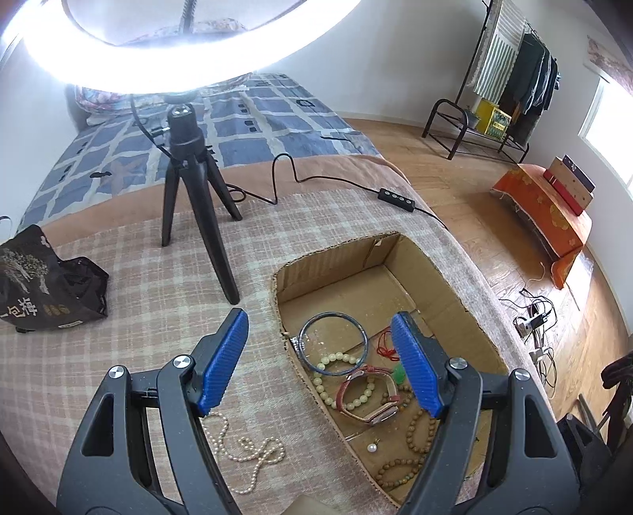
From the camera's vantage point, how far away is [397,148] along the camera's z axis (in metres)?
1.37

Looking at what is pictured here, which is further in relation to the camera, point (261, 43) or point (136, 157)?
point (136, 157)

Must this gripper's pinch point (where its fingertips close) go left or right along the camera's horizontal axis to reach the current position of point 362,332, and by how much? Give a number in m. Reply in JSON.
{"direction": "right", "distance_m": 0.048}

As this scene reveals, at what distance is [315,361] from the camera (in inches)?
8.62

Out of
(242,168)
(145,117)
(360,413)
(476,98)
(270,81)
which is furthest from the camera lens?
(476,98)

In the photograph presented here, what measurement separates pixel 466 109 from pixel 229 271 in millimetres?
2009

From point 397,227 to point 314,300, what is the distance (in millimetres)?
190

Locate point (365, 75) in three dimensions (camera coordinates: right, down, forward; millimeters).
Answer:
(330, -1180, 1325)

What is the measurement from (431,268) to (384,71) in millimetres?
1695

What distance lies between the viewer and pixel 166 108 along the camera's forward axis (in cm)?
63.4

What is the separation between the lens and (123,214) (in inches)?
11.70

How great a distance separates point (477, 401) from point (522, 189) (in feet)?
5.31

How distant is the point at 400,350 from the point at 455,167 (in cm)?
169.2

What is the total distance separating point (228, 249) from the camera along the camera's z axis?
0.30 meters

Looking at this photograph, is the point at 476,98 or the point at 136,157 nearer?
the point at 136,157

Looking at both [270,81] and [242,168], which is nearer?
[242,168]

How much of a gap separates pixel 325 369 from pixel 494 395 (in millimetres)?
182

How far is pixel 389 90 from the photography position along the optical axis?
1466 millimetres

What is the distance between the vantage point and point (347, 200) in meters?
0.39

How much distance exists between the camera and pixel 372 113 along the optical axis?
1595mm

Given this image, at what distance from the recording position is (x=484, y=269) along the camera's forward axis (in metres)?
0.83

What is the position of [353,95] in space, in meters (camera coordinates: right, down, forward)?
(0.252, -1.070, 1.438)

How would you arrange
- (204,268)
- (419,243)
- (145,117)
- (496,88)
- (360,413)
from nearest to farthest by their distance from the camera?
(360,413) → (204,268) → (419,243) → (145,117) → (496,88)

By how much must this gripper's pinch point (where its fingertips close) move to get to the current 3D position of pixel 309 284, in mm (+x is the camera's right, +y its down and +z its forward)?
(-7, 3, 132)

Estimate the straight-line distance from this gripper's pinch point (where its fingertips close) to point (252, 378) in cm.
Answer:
13.1

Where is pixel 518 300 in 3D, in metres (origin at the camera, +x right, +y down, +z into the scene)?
(0.848, 0.214, 0.753)

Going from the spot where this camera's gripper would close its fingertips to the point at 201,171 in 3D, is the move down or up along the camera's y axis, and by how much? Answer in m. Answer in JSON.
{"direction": "up", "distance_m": 0.102}
